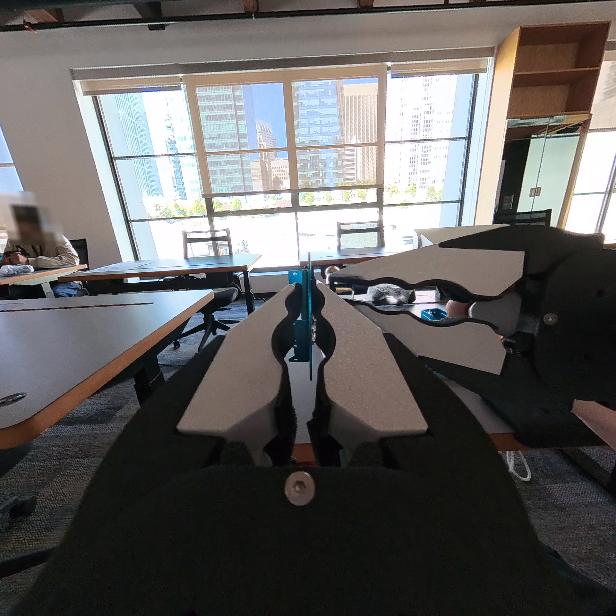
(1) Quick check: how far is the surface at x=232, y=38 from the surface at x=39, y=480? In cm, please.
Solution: 412.4
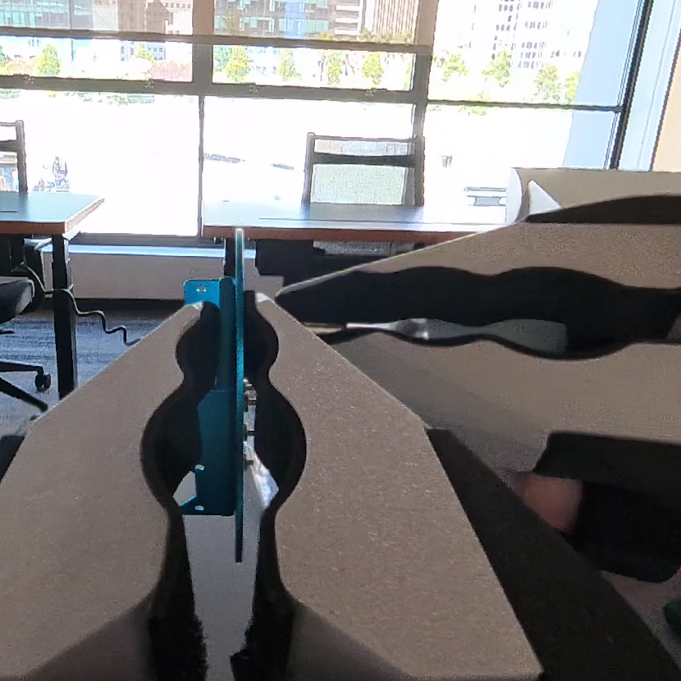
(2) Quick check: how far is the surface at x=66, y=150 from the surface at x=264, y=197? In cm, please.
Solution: 116.4
